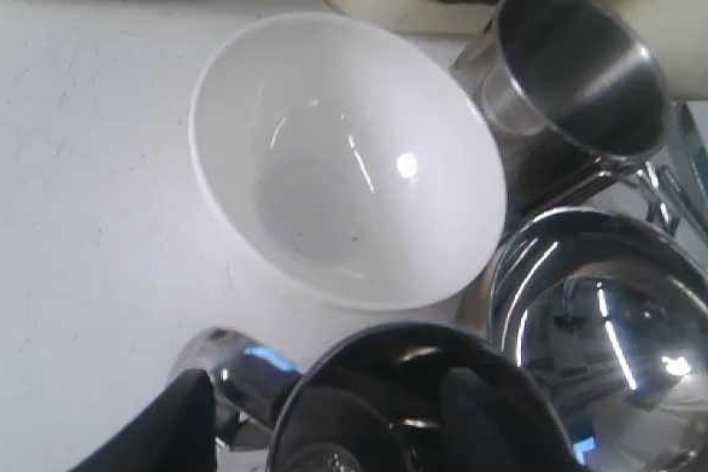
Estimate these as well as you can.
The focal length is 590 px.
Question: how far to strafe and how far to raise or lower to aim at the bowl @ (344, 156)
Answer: It needs 0.008 m to the right and 0.020 m up.

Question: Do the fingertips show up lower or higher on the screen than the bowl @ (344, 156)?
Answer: The fingertips are lower in the picture.

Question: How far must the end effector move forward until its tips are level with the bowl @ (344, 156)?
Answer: 0.161 m from the fingertips.

